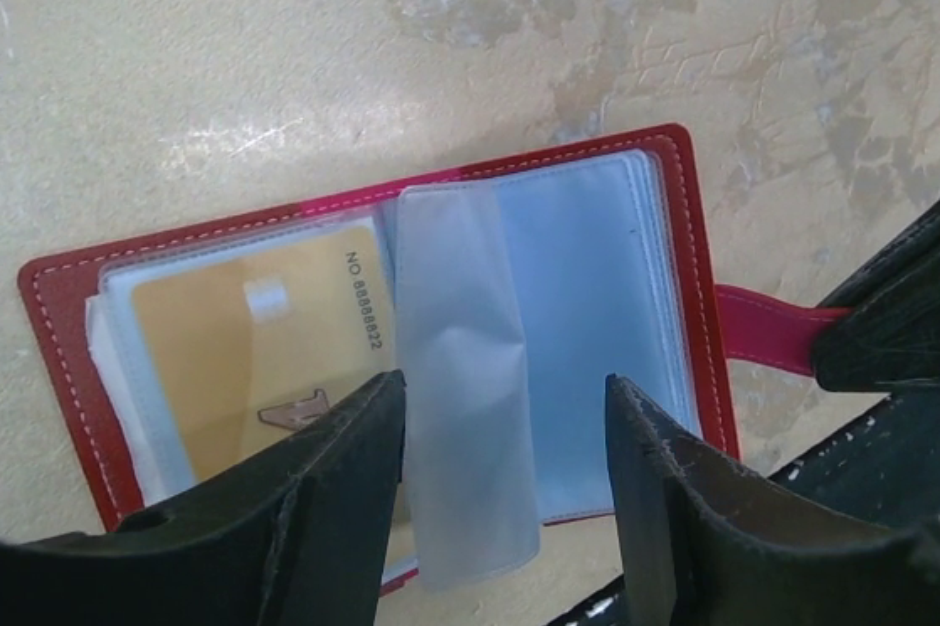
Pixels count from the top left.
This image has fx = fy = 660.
> Assuming x increases rightward, does the tan-gold credit card at [259, 344] have a smaller x-coordinate than the image's centre pixel?
yes
> Which side of the tan-gold credit card at [259, 344] is its near side to the gripper, right or left, as the camera sees it?
right
